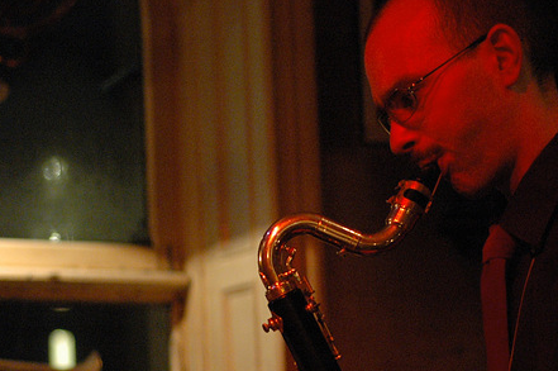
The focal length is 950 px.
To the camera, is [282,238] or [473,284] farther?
[473,284]

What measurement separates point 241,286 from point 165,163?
2.05ft

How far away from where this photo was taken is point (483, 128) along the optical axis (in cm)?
140

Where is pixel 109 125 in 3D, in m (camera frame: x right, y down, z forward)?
(-0.59, -0.21, 3.30)

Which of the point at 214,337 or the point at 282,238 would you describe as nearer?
the point at 282,238

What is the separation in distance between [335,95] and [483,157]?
5.04 feet

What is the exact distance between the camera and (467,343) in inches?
112

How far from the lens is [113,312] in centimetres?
311

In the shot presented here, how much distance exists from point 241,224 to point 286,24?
0.63 meters

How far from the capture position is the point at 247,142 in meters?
2.97

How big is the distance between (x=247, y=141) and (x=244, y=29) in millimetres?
359

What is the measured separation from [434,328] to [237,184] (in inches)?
30.1

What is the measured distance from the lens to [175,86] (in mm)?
3391

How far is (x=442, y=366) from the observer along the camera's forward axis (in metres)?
2.79

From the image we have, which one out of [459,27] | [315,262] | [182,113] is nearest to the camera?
[459,27]

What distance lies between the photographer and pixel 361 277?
2.77 metres

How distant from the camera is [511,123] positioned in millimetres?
1397

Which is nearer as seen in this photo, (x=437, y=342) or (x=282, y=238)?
(x=282, y=238)

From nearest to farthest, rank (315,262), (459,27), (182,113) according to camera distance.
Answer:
(459,27), (315,262), (182,113)

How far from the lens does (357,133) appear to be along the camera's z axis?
2.90 m

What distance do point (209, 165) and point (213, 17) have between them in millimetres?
503

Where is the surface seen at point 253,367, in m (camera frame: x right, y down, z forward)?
(-0.08, 0.55, 2.83)

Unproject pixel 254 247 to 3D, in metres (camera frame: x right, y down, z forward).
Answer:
(-0.07, 0.19, 2.88)
